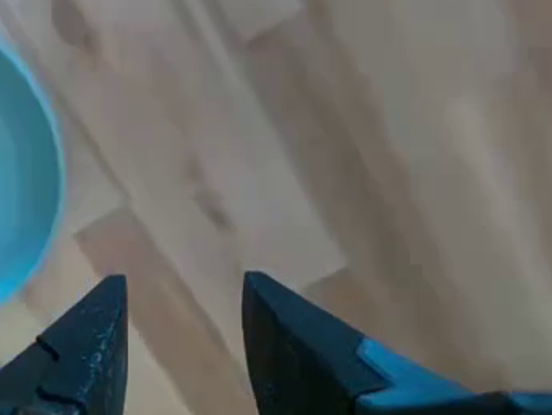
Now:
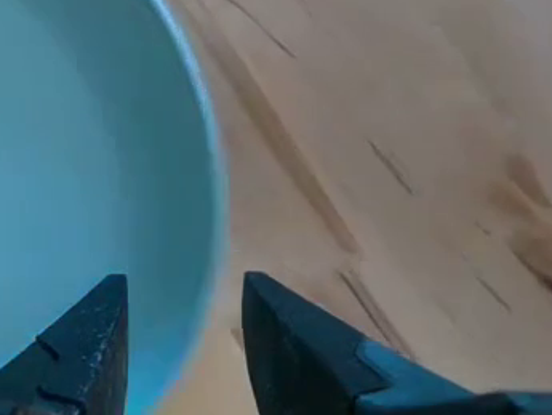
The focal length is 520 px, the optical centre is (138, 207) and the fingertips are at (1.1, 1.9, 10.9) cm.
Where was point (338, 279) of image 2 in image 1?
[123, 214]
